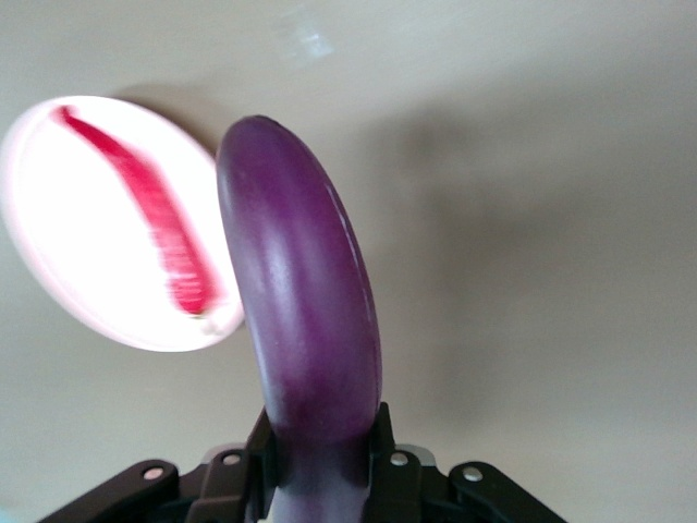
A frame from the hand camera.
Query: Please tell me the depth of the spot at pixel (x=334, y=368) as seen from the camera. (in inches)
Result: Looks like 4.6in.
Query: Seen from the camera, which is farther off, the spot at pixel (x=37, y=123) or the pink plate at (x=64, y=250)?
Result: That would be the pink plate at (x=64, y=250).
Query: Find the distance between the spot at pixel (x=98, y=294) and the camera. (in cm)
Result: Roughly 35.1cm.
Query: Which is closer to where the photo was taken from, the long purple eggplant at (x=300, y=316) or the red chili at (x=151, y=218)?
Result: Looks like the long purple eggplant.
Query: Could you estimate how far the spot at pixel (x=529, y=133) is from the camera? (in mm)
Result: It's 236mm away.
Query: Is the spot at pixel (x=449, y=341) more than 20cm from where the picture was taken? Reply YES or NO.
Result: YES
